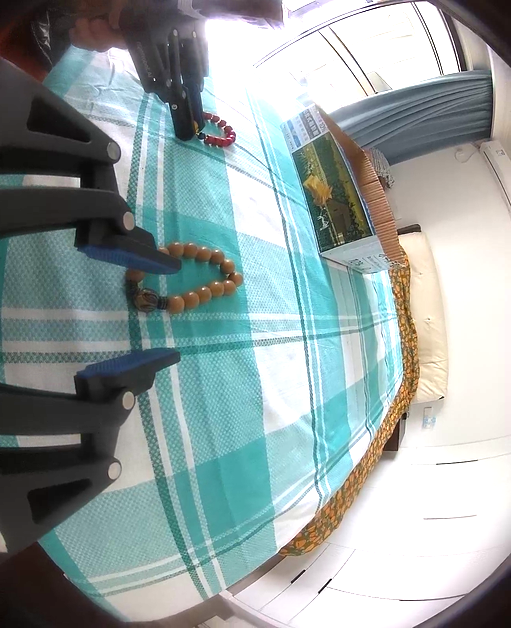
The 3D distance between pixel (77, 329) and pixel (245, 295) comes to one hundred twenty-nine millimetres.
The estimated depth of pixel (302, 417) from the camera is two hundred twenty-one millimetres.
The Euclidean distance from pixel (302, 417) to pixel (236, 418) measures ninety-one millimetres.
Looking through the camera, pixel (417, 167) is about one thousand seven hundred fifty-eight millimetres away.
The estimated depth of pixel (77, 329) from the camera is one hundred five millimetres.
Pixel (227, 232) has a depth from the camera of one hundred ninety-six millimetres.
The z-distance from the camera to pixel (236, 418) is one hundred sixty-five millimetres.
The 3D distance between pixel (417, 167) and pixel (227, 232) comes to two thousand nine hundred thirty-five millimetres.
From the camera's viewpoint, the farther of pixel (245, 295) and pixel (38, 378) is pixel (245, 295).
